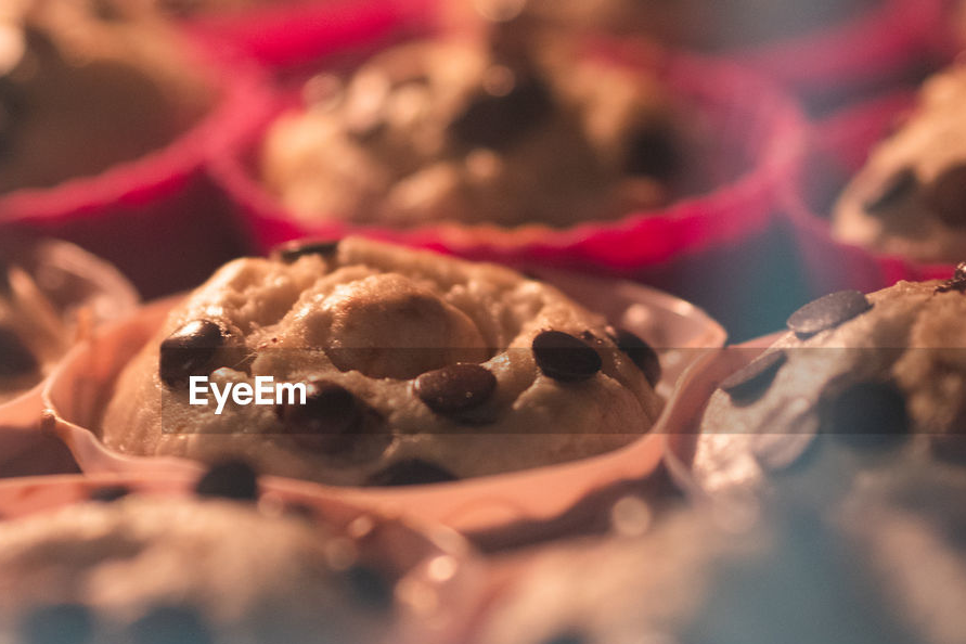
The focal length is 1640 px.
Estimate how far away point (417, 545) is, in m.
0.148
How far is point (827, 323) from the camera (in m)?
0.162
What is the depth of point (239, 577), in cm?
14.2
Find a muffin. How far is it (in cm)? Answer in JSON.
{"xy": [381, 371], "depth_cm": 17.3}
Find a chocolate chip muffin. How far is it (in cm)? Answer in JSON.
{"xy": [98, 638], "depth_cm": 13.8}
